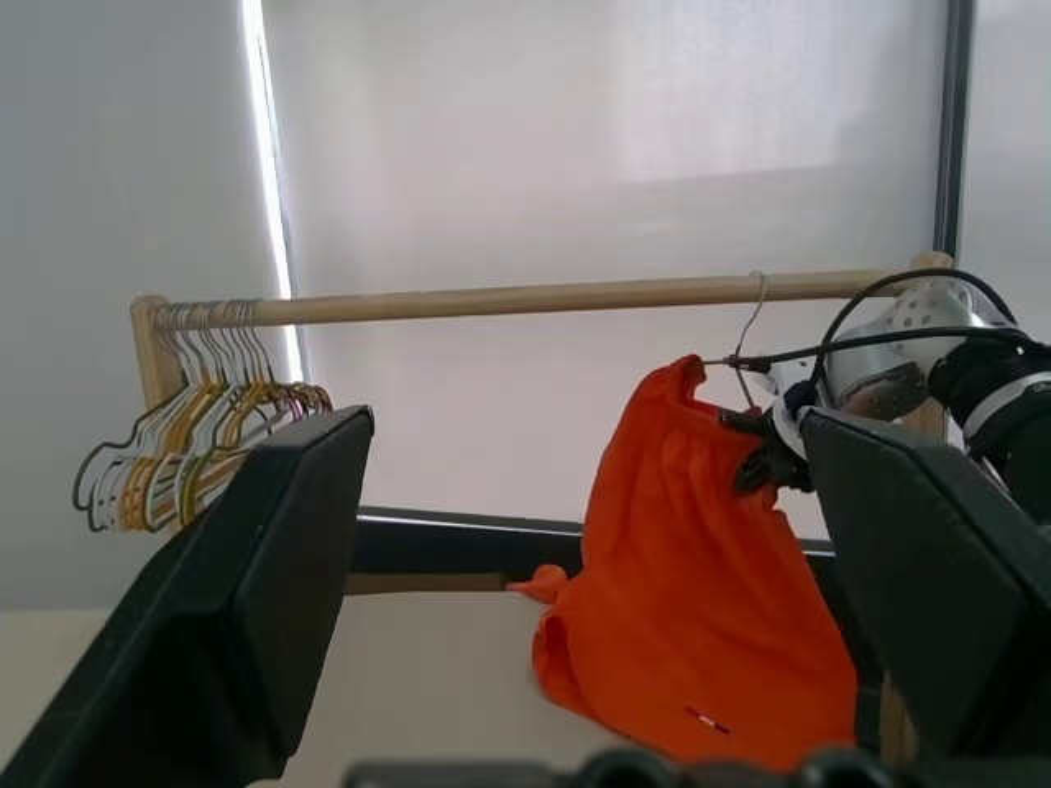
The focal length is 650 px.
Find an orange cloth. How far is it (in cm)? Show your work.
Pixel: (692, 639)
Opposite edges: (534, 650), (795, 538)
Size in the image = √((795 - 534)² + (650 - 538)²) = 284 px
Physical size ≈ 25.4 cm
Depth = focal length · physical size / size in the image = 650 · 25.4 / 284 = 58.1 cm
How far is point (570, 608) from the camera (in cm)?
62.3
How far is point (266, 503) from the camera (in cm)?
7.0
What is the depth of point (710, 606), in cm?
58.1
